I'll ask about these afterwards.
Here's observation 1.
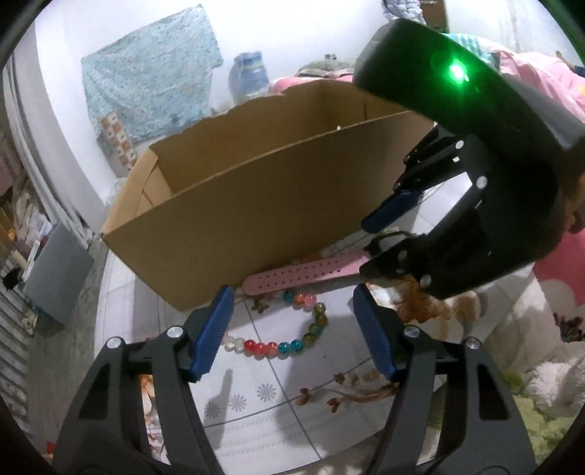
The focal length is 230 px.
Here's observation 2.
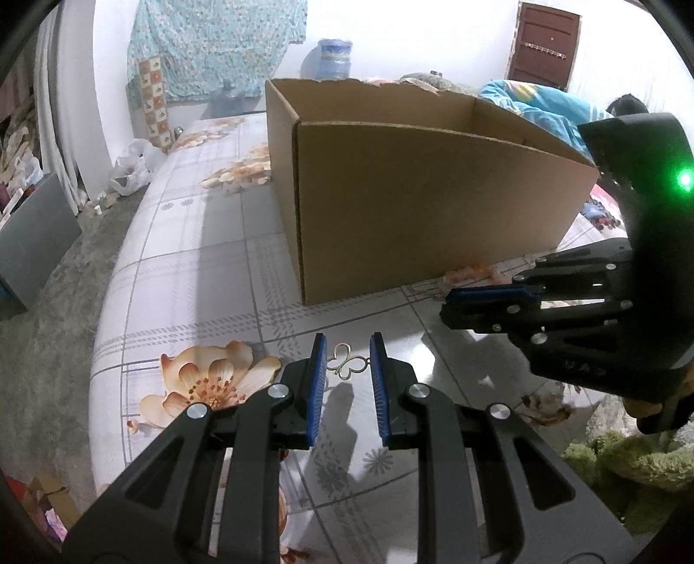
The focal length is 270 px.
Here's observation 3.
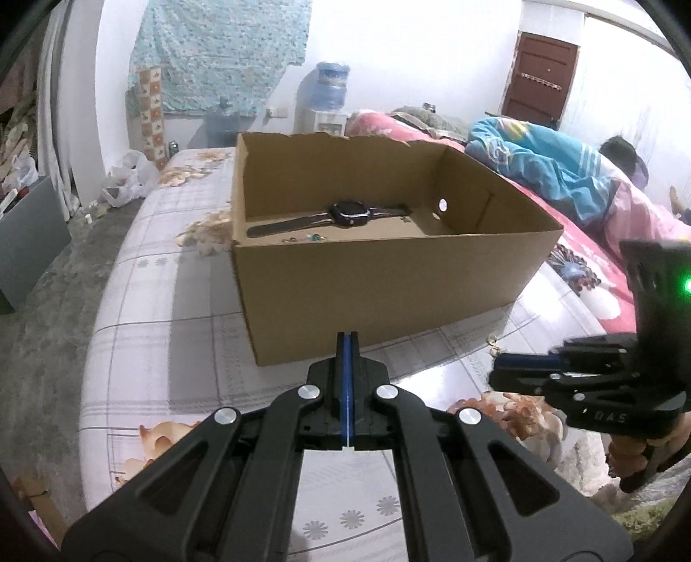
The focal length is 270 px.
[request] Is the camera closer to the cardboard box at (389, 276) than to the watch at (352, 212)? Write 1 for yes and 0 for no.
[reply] 1
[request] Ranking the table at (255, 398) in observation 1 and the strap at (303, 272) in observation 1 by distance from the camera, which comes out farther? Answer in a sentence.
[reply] Of the table at (255, 398) in observation 1 and the strap at (303, 272) in observation 1, the one with the larger depth is the strap.
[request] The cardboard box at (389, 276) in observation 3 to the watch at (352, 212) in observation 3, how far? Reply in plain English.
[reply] Straight-line distance, the cardboard box at (389, 276) in observation 3 to the watch at (352, 212) in observation 3: 195 mm.
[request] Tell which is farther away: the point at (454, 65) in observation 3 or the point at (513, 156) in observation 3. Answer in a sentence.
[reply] Of the pair the point at (454, 65) in observation 3 and the point at (513, 156) in observation 3, the one farther out is the point at (454, 65) in observation 3.
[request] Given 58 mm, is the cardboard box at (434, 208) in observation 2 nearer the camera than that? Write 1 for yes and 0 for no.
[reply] 0
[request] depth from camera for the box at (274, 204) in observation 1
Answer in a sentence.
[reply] The box at (274, 204) in observation 1 is at a depth of 147 mm.
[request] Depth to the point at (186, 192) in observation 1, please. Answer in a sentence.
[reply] Measured from the camera, the point at (186, 192) in observation 1 is 114 mm away.
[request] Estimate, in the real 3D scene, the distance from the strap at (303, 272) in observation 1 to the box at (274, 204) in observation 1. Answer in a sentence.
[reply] As the crow flies, the strap at (303, 272) in observation 1 to the box at (274, 204) in observation 1 is 66 mm.
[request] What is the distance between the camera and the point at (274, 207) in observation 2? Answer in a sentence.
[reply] The point at (274, 207) in observation 2 appears at a camera distance of 237 mm.
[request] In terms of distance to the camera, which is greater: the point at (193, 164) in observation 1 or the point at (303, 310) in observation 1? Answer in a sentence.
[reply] From the camera's viewpoint, the farther of the point at (193, 164) in observation 1 and the point at (303, 310) in observation 1 is the point at (193, 164) in observation 1.
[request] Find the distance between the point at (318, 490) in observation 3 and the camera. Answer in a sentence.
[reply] Looking through the camera, the point at (318, 490) in observation 3 is about 125 mm away.
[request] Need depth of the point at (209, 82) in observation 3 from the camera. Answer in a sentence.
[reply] Along the camera's viewing axis, the point at (209, 82) in observation 3 is 1335 mm out.
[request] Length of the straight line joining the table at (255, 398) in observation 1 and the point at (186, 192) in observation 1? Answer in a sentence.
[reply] A straight line from the table at (255, 398) in observation 1 to the point at (186, 192) in observation 1 would be 145 mm long.
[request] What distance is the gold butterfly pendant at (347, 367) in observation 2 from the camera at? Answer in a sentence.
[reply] The z-distance from the camera to the gold butterfly pendant at (347, 367) in observation 2 is 141 mm.
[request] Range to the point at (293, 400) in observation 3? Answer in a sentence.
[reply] From where the picture was taken, the point at (293, 400) in observation 3 is about 74 mm away.
